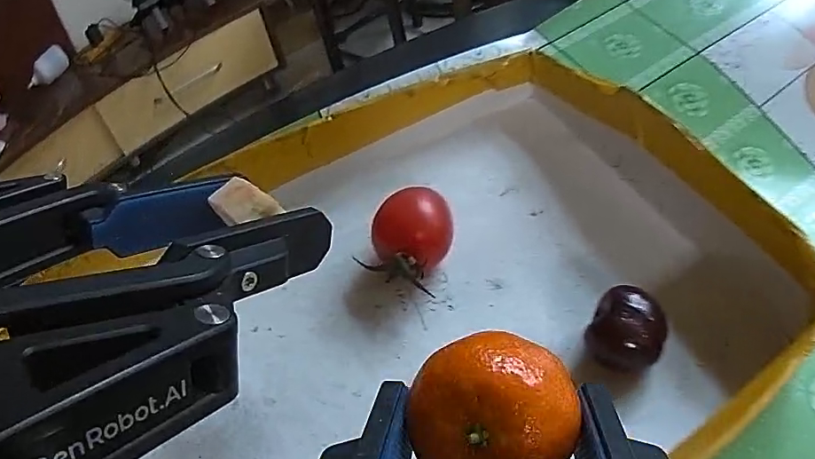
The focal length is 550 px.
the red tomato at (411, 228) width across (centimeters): 3.1
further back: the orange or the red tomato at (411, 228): red tomato
